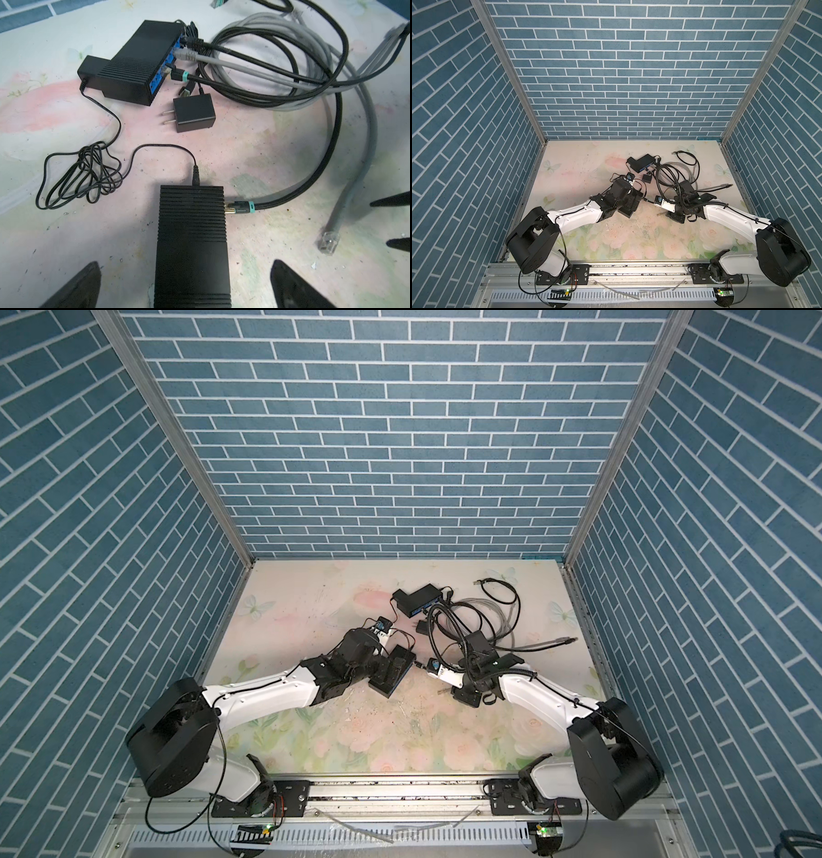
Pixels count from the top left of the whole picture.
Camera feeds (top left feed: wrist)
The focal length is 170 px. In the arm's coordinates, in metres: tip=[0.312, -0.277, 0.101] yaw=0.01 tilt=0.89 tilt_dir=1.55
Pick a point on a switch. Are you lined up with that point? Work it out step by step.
Switch: pixel (192, 240)
Where the gripper would land, going straight down: (178, 262)
Gap right in the image ≈ 0.012 m
Gap up in the image ≈ 0.017 m
Image right, in the arm's axes = (cos(yaw), sin(yaw)) = (cos(0.01), sin(0.01)) = (1.000, 0.010)
Image up, in the arm's axes = (-sin(yaw), cos(yaw)) = (-0.010, 1.000)
Move = gap right · image right + gap up · image up = 0.012 · (1.000, 0.010) + 0.017 · (-0.010, 1.000) = (0.012, 0.017) m
Target = tip + move = (0.312, -0.277) + (0.012, 0.017) = (0.324, -0.260) m
Length of the move = √(0.012² + 0.017²) = 0.021 m
Lined up (within 0.02 m)? 0.021 ≥ 0.02, so no
